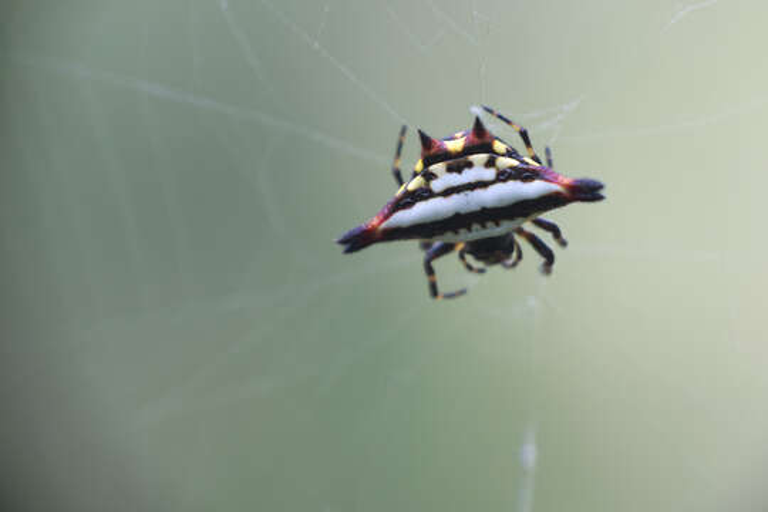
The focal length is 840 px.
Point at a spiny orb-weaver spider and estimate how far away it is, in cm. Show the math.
Pixel: (474, 201)
Edges: (337, 241), (602, 184)
Span in the image = √((602 − 337)² + (241 − 184)²) = 271 px
Real span ≈ 1.2 cm
Distance = focal length × real span ÷ span in the image = 840 × 1.2 ÷ 271 = 3.7 cm
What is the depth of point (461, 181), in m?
0.038
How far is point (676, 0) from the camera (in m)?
0.054
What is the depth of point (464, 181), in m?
0.038
